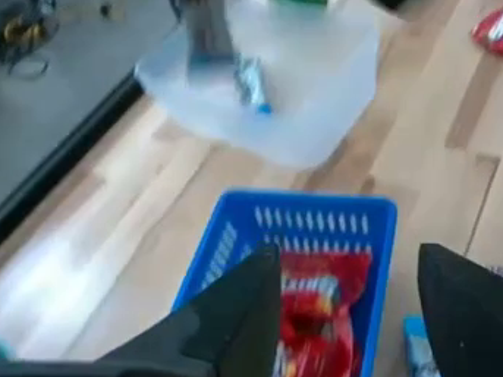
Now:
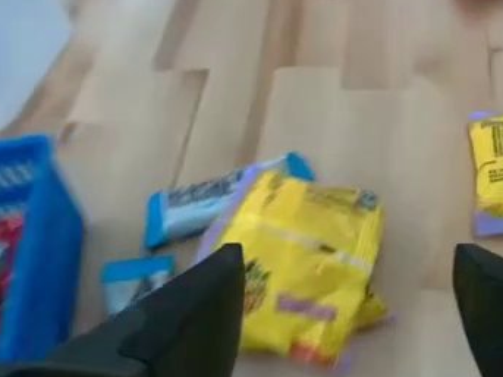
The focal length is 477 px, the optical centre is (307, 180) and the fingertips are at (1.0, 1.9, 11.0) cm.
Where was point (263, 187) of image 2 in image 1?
out of view
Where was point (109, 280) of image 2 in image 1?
[409, 333]
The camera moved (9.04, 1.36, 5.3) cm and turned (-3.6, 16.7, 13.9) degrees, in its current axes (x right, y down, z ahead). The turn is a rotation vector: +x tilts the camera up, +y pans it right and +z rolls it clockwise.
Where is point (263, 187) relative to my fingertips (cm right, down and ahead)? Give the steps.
In image 1: out of view, so can't triangulate
Estimated depth ≈ 22.7 cm
Right of the camera = (x - centre x) × depth / focal length = (263 - 307) × 22.7 / 477 = -2.1 cm
Down from the camera = (y - centre y) × depth / focal length = (187 - 180) × 22.7 / 477 = 0.3 cm
Offset = (right, down, depth) - fingertips = (-2.1, 0.3, 22.7) - (1.0, 1.9, 11.0) = (-3.1, -1.6, 11.7) cm
Between the fingers? no
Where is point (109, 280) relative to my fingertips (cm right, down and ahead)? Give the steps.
In image 1: (409, 333)
Lens distortion: small
Corrected for the turn = (409, 333) rotated by (3.6, -16.7, -13.9) degrees = (298, 286)
Disparity in x = 298 - 109 = 189 px
Pixels from centre = 298 - 307 = -9 px
Depth = (focal length × move right - pixels from centre × move ahead) / disparity = (477 × 9.04 - (-9) × 5.3) / 189 = (4312.08 - (-47.7)) / 189 = 4359.78 / 189 = 23.1 cm
Right of the camera = (x - centre x) × depth / focal length = (109 - 307) × 23.1 / 477 = -9.6 cm
Down from the camera = (y - centre y) × depth / focal length = (280 - 180) × 23.1 / 477 = 4.8 cm
Offset = (right, down, depth) - fingertips = (-9.6, 4.8, 23.1) - (1.0, 1.9, 11.0) = (-10.6, 2.9, 12.1) cm
Between the fingers? no
